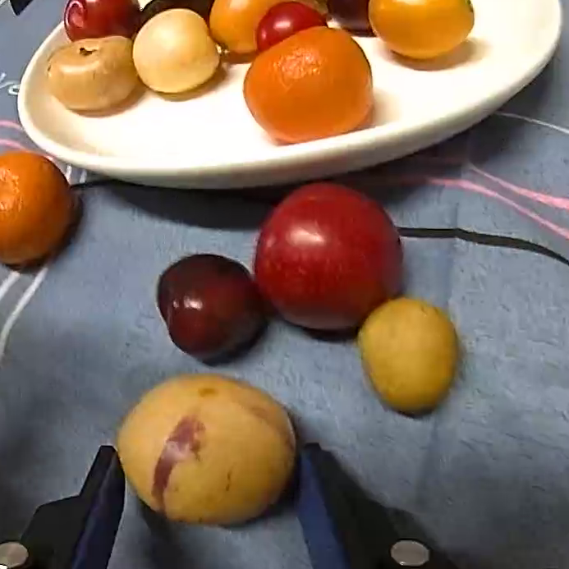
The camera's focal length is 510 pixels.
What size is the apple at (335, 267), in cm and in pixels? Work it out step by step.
Actual size ≈ 3.6 cm
Edges: (282, 201), (371, 311)
Size in pixels = sqrt((371 - 282)^2 + (311 - 201)^2) = 141 px
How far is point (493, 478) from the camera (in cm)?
10.4
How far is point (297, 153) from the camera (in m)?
0.128
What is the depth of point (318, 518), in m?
0.093
